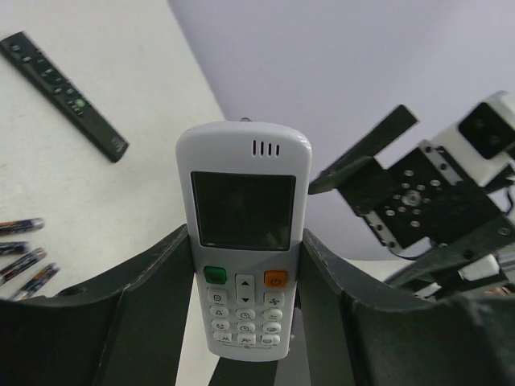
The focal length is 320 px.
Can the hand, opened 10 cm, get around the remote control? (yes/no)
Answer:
Yes.
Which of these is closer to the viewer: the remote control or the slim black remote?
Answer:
remote control
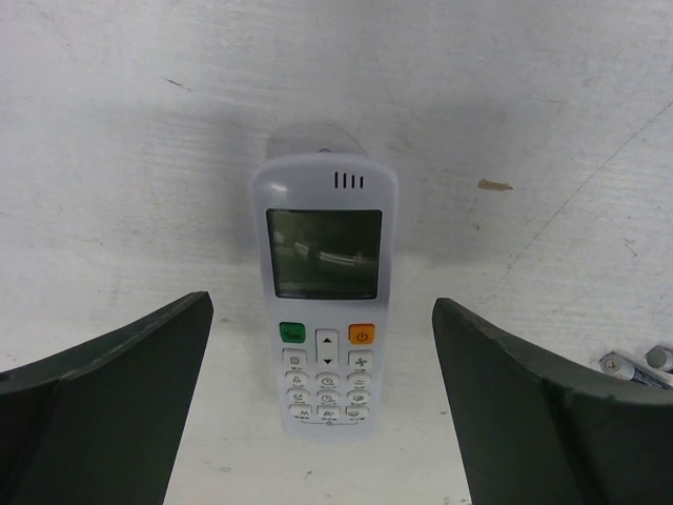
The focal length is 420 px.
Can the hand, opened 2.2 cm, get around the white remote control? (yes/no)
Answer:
No.
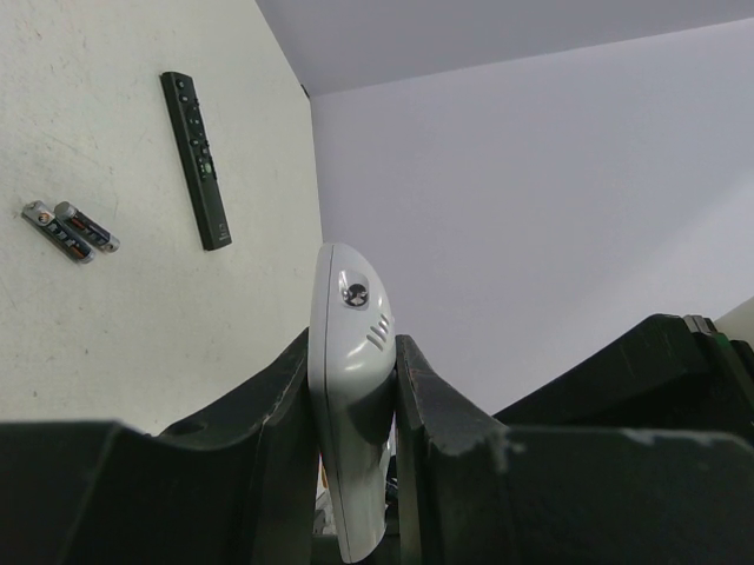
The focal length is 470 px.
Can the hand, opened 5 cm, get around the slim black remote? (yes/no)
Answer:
Yes.
